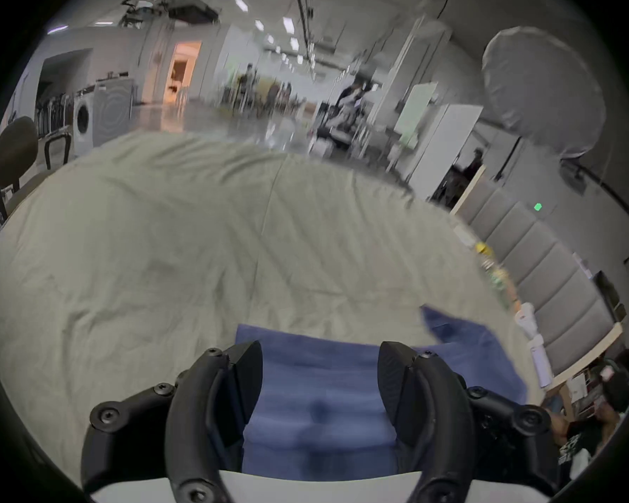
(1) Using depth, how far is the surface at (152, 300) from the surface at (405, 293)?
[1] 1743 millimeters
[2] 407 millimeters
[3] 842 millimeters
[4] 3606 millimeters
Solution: 2
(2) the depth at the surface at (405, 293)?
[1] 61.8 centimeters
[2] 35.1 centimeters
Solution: 2
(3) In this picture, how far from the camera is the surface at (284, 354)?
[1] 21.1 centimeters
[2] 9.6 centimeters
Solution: 1
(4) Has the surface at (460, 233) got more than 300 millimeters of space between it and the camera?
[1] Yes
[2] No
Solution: 1
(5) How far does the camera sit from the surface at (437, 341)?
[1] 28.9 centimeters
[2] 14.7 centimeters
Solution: 1
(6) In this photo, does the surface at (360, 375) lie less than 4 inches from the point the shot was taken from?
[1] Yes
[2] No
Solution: 2
